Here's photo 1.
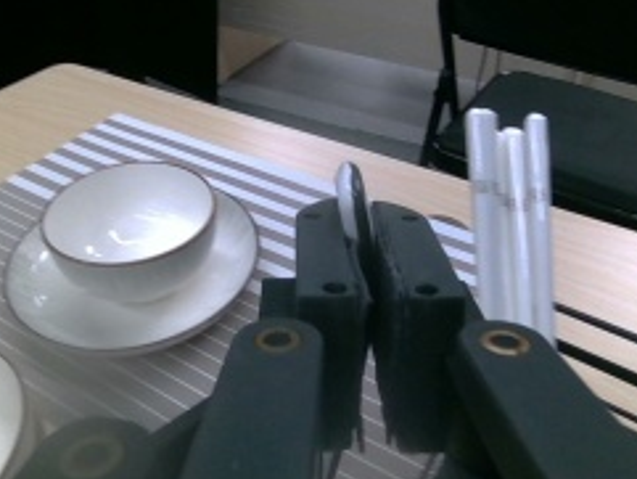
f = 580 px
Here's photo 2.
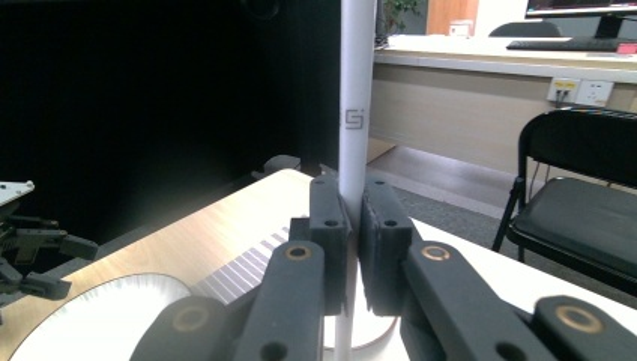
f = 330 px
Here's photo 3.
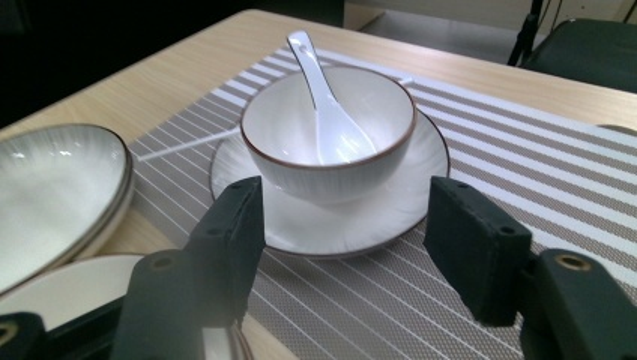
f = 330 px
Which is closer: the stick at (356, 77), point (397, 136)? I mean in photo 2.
The stick at (356, 77).
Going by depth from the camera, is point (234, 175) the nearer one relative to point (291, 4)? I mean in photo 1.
Yes.
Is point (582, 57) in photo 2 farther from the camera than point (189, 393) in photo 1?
Yes.
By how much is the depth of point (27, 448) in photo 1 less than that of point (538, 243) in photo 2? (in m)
0.588 m.
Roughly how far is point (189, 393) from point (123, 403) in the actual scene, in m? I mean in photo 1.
About 0.041 m.
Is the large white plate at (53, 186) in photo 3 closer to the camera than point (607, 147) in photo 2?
Yes.
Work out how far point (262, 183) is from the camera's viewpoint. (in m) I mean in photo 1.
About 0.536 m.
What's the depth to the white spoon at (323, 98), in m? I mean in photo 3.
About 0.248 m.
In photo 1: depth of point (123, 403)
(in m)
About 0.359 m.
